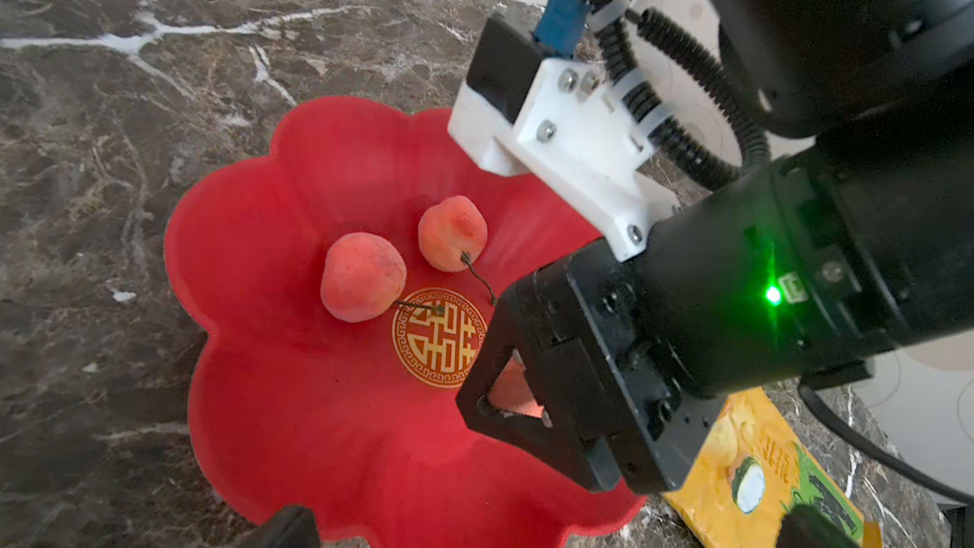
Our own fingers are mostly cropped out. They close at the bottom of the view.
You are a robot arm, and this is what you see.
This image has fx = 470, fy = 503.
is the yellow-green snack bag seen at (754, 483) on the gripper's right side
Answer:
yes
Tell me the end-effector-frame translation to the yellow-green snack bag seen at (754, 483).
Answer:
right: 14.3 cm, down: 18.4 cm and forward: 16.2 cm
